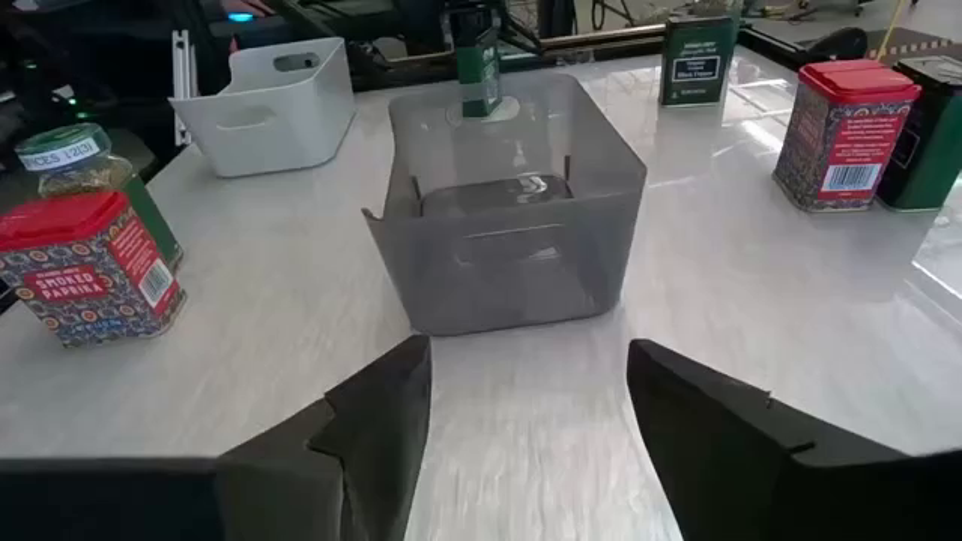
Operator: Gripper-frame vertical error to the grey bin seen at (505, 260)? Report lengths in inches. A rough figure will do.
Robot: 1 inch down
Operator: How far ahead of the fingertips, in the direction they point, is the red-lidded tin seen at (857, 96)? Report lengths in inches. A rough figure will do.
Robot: 9 inches
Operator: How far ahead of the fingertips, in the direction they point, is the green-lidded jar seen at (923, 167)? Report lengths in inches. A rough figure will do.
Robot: 9 inches
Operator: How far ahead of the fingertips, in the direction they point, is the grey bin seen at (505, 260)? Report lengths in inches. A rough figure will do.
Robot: 5 inches
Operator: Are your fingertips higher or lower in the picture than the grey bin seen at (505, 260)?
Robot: Lower
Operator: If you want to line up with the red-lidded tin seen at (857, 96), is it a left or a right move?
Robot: Right
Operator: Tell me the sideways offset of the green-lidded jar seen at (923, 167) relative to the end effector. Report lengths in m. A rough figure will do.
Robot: 0.28 metres to the right
